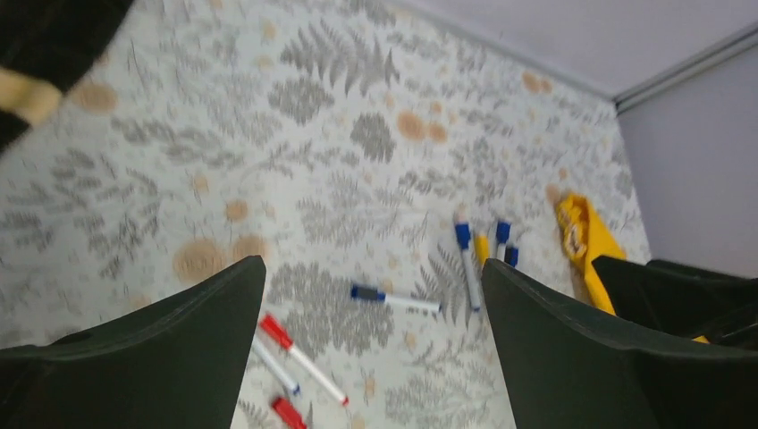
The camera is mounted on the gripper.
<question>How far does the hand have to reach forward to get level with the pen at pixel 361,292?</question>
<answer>10.2 centimeters</answer>
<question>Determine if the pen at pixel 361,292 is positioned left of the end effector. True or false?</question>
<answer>true</answer>
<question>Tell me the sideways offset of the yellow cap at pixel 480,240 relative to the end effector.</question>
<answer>12.3 centimeters right</answer>
